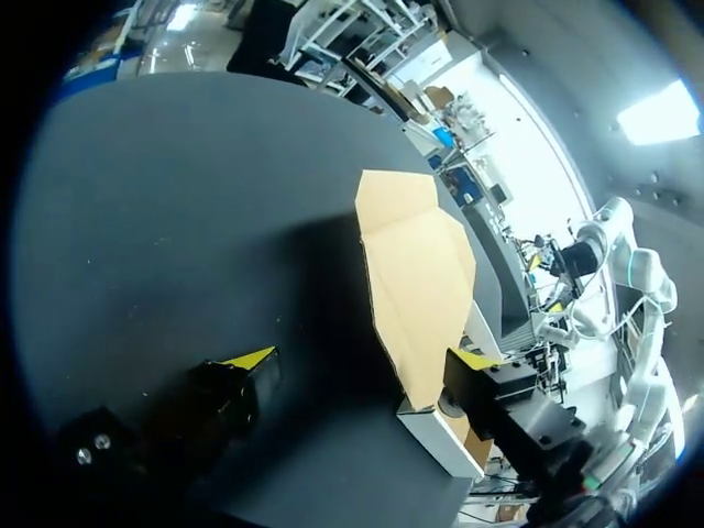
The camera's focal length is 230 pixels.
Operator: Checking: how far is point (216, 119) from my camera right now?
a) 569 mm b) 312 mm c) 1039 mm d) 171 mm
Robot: d)
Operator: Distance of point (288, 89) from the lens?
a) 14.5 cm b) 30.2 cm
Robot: b)
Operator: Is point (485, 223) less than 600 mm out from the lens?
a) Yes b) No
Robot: b)
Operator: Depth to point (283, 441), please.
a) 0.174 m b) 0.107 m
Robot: b)
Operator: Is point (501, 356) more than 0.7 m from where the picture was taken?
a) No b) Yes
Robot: a)
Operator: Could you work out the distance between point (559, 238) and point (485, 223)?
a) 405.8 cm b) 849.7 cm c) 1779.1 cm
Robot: a)
